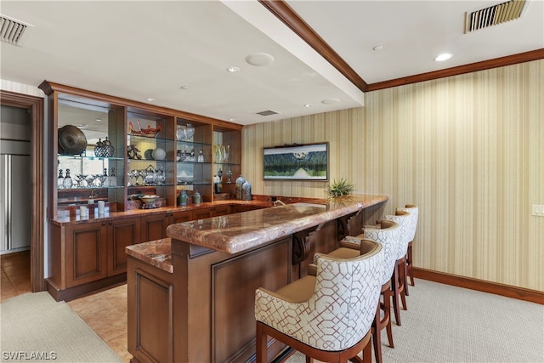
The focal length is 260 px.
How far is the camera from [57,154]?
3084 millimetres

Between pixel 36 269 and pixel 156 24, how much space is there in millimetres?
3267

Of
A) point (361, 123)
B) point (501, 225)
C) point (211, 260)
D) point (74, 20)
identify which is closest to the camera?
point (211, 260)

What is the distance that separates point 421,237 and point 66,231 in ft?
14.4

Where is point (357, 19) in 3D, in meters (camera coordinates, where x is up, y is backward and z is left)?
(1.38, -2.23, -0.73)

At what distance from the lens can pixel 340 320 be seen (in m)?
1.17

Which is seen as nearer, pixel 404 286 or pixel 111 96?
pixel 404 286

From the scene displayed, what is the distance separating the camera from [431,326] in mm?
2408

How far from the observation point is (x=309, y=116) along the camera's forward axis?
462 centimetres

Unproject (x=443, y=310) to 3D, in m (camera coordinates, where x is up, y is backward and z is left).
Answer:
(-1.32, -2.68, -1.75)

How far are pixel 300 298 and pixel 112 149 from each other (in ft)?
11.5

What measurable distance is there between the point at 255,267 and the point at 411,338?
1.56 meters

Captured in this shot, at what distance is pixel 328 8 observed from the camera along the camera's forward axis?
2078 millimetres

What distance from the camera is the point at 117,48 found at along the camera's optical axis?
2.21m

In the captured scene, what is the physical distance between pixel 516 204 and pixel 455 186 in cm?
60

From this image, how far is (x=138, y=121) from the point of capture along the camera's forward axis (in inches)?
170

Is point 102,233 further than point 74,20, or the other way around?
point 102,233

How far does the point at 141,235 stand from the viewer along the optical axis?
3.63m

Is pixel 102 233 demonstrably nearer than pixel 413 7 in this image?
No

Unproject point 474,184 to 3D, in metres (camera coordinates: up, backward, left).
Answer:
(-0.03, -3.17, -2.45)

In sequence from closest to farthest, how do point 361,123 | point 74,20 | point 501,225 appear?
1. point 74,20
2. point 501,225
3. point 361,123

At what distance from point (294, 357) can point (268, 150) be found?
3.70m

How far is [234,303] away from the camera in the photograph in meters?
1.67
